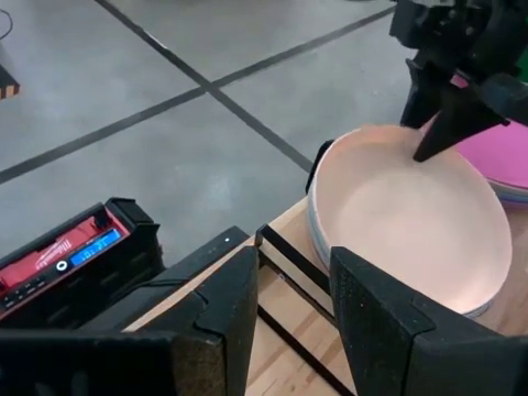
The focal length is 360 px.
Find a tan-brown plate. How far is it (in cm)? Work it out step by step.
Position in the image: (411, 212)
Endpoints: (319, 164), (511, 257)
Apparent span = √((511 − 319)² + (257 − 164)²) = 213 px
Real span ≈ 18.0 cm
Distance from the camera = focal length × real span ÷ apparent span = 360 × 18.0 ÷ 213 = 30.4 cm
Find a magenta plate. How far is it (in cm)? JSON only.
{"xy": [524, 158], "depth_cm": 39.4}
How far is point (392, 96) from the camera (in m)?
2.312
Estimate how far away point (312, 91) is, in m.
2.230
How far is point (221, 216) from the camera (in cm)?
155.1
